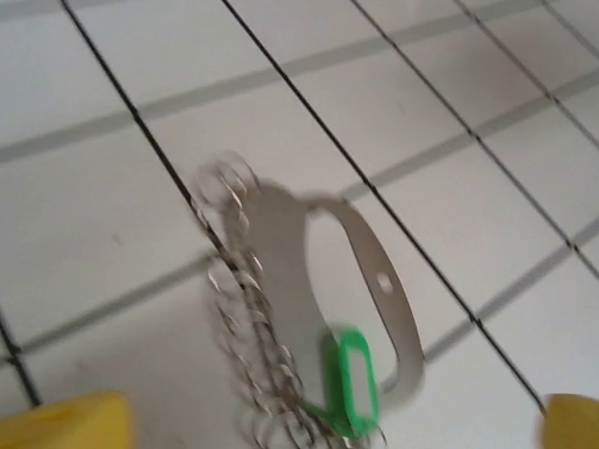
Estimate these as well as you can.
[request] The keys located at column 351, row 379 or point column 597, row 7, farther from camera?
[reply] I think point column 597, row 7.
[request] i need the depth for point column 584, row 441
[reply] The camera is 74mm from point column 584, row 441.
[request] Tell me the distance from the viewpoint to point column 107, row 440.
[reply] It's about 85mm away.
